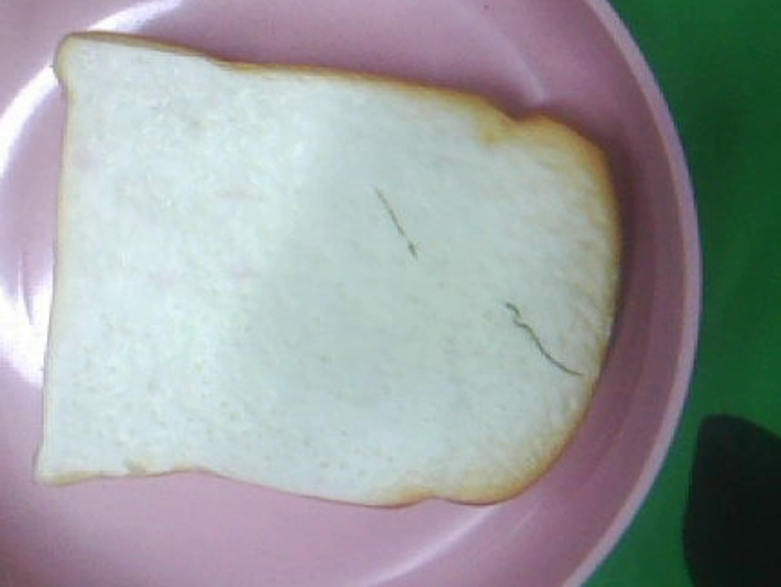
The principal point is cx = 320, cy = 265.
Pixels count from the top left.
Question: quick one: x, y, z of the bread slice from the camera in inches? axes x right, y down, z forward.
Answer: (0.2, 0.2, 8.3)

